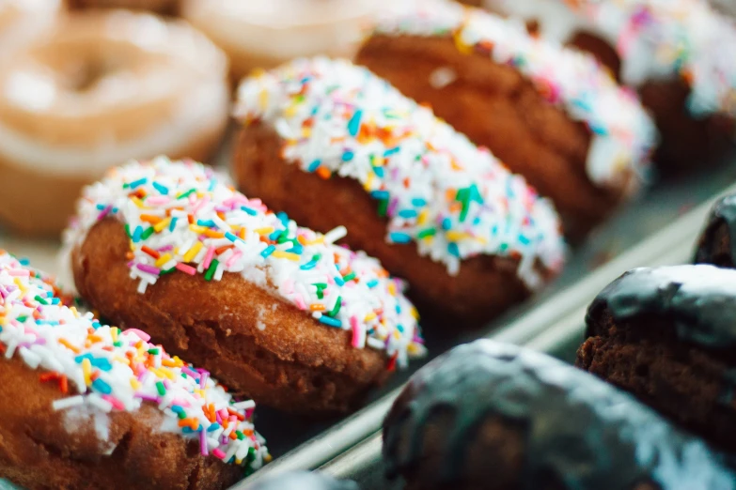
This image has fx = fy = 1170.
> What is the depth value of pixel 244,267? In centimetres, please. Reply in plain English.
Pixel 244,267 sits about 26.8 cm away.
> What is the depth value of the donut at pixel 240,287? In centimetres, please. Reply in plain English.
The donut at pixel 240,287 sits about 26.8 cm away.
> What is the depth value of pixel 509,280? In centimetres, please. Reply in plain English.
Pixel 509,280 sits about 32.6 cm away.
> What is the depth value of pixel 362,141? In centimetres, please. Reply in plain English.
Pixel 362,141 sits about 30.5 cm away.
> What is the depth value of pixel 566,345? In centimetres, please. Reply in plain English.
Pixel 566,345 sits about 30.4 cm away.
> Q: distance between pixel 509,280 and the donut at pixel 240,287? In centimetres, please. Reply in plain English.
About 9.1 cm apart.
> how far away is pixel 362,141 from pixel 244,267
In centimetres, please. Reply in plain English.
Around 5.6 cm.
